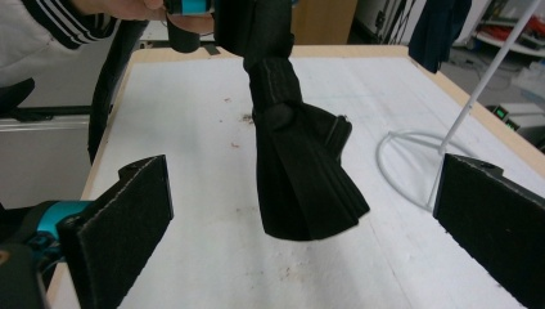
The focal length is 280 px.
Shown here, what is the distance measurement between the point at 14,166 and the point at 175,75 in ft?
3.53

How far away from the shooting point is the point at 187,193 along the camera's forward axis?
0.912 ft

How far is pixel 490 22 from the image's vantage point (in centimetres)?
216.2

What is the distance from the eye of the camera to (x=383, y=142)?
35.1 centimetres

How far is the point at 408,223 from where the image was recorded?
271mm

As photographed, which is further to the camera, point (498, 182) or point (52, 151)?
point (52, 151)

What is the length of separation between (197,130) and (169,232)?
0.14m

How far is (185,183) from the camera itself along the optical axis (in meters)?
0.29

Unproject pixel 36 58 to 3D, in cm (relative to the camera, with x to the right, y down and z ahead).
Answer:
(-20.8, -8.4, 24.5)

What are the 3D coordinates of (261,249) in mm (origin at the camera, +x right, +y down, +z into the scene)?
(-9, 82, 241)

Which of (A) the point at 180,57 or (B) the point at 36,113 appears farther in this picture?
(B) the point at 36,113

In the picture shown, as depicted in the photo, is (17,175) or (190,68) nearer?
(190,68)

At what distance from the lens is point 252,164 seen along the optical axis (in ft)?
1.03

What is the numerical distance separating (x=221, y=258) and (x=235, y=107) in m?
0.22

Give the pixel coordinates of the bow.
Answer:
(296, 169)

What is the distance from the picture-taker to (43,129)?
1.23m

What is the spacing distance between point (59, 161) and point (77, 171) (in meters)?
0.11

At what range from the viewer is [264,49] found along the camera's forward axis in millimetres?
96
